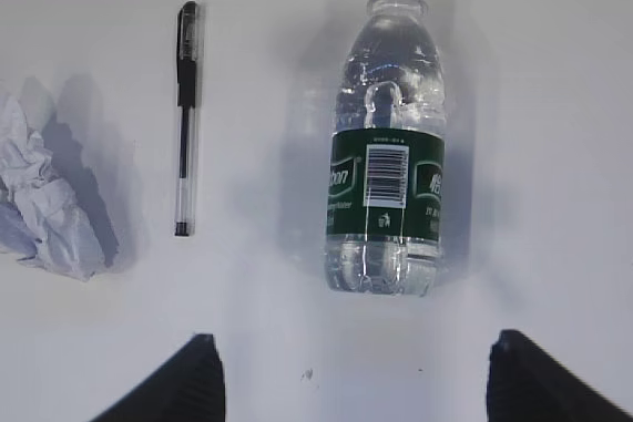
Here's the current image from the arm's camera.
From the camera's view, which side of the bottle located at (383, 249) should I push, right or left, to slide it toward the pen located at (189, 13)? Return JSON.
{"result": "right"}
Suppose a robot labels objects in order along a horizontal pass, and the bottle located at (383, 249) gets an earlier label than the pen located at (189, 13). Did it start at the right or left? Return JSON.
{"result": "right"}
